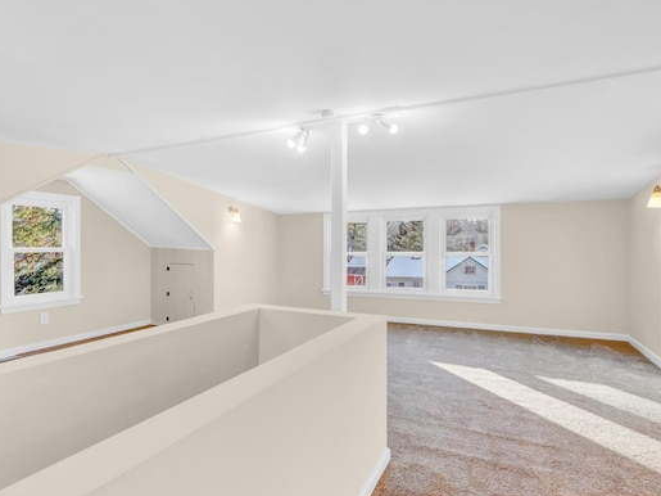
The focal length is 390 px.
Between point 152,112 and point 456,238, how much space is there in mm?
4573

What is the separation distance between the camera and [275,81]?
7.29 feet

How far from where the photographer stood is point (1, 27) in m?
1.54

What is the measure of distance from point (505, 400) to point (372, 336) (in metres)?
1.82

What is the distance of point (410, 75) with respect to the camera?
2.18m

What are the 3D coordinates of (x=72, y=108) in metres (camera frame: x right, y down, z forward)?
(-1.72, -0.93, 2.48)

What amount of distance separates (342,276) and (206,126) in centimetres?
162

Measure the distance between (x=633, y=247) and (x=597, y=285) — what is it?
2.03 feet

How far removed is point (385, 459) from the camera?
232 centimetres

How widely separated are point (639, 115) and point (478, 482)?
2695 mm

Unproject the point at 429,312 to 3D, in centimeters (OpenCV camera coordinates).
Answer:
(148, 97, 595)

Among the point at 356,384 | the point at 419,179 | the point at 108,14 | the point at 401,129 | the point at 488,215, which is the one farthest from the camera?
the point at 488,215

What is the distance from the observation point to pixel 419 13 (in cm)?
159

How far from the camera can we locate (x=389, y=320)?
6159 mm

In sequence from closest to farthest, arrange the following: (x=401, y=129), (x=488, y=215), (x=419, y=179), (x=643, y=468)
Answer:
(x=643, y=468)
(x=401, y=129)
(x=419, y=179)
(x=488, y=215)

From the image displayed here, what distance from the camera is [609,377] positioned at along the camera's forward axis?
3.83m

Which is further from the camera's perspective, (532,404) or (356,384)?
(532,404)

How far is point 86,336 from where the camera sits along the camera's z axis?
5.01 m

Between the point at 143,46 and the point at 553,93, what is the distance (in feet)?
7.95

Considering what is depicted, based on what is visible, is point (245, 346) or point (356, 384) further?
point (245, 346)

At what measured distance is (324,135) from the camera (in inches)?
133

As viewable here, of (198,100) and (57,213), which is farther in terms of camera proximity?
(57,213)

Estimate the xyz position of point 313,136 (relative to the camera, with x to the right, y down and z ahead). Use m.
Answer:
(-0.16, -1.00, 3.44)
